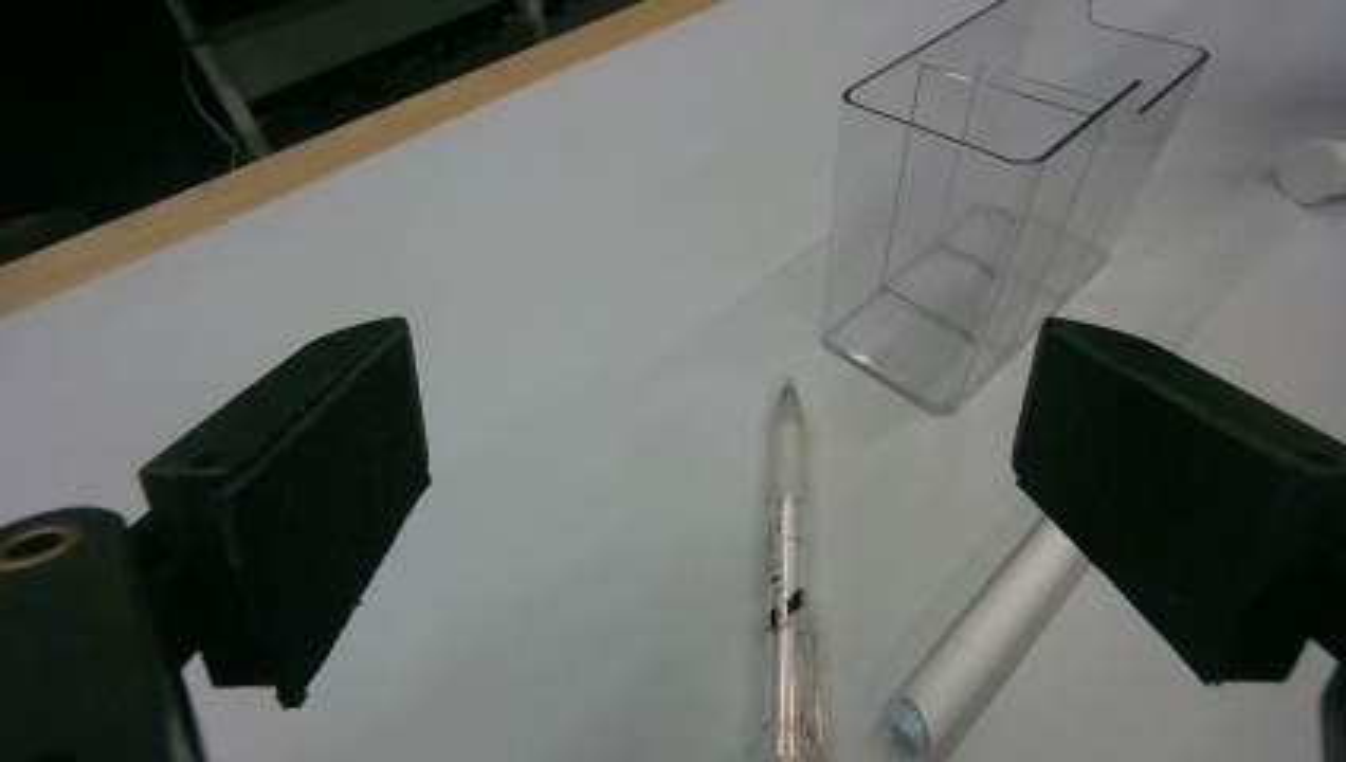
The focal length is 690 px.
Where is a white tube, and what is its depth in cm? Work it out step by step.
Pixel: (972, 658)
Edges: (956, 619), (1013, 664)
Size in pixels = sqrt((1013 - 956)^2 + (664 - 619)^2) = 73 px
Actual size ≈ 2.0 cm
Depth = focal length * actual size / size in pixels = 690 * 2.0 / 73 = 18.9 cm
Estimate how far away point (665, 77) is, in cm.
45.1
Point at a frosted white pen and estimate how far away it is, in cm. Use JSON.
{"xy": [798, 642], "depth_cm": 19.1}
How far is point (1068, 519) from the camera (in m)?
0.09
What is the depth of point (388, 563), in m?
0.23
